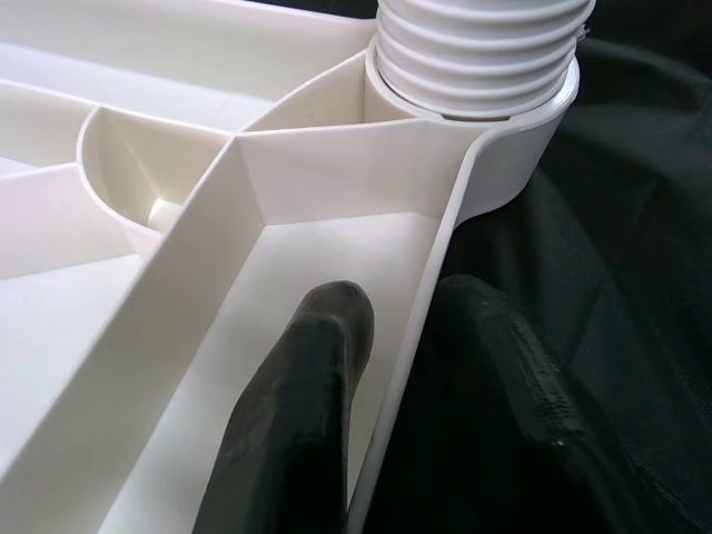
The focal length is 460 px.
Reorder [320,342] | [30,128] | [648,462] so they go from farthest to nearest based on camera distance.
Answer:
1. [30,128]
2. [648,462]
3. [320,342]

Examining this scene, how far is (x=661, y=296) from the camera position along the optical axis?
0.383ft

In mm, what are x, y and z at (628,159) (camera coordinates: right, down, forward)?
(85, -35, 143)

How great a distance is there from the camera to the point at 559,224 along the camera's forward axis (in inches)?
5.12

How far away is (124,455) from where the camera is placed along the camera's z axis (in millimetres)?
99

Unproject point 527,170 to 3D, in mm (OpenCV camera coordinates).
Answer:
(46, -27, 124)

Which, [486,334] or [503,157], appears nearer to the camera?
[486,334]

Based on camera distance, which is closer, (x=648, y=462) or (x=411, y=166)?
(x=648, y=462)

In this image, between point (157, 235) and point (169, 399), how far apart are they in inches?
1.83

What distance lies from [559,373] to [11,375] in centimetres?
15.4

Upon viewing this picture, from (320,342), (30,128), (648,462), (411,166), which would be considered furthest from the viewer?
(30,128)

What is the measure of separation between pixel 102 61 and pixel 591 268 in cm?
19.8

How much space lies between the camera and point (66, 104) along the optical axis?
129 mm

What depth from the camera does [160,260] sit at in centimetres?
11.0

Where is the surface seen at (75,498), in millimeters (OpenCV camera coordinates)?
(-65, 53, 100)

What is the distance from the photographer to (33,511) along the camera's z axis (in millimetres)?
90

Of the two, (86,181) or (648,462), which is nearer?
(648,462)

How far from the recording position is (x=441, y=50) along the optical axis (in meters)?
0.097

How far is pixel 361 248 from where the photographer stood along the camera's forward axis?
131 millimetres

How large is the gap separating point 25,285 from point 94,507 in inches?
3.66

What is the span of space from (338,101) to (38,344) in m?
0.118

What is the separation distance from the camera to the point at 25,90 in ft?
0.451
